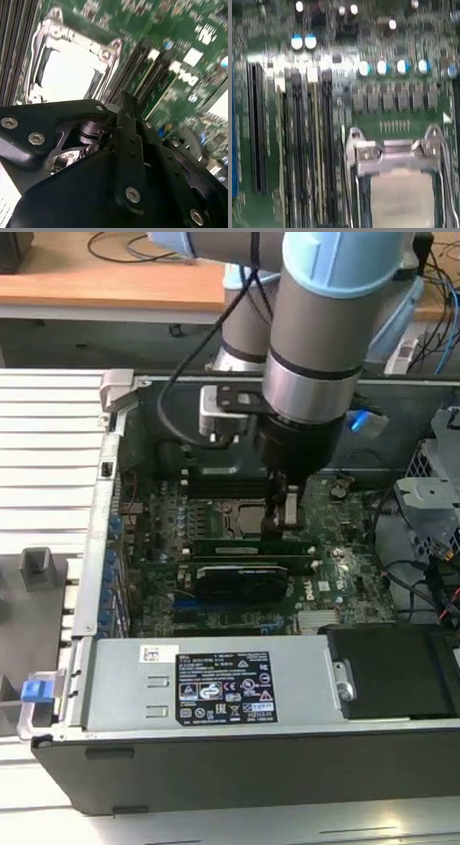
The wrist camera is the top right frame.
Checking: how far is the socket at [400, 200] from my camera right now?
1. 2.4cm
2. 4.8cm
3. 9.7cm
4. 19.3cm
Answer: 4. 19.3cm
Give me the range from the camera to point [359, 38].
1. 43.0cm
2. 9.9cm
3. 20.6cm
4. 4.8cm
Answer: 3. 20.6cm
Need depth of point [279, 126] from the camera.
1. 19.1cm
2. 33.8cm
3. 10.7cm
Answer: 1. 19.1cm
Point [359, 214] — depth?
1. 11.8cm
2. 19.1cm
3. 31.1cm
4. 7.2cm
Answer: 2. 19.1cm
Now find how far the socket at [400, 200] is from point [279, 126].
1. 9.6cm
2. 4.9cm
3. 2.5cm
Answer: 1. 9.6cm
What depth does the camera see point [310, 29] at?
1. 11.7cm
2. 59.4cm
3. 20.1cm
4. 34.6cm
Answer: 3. 20.1cm
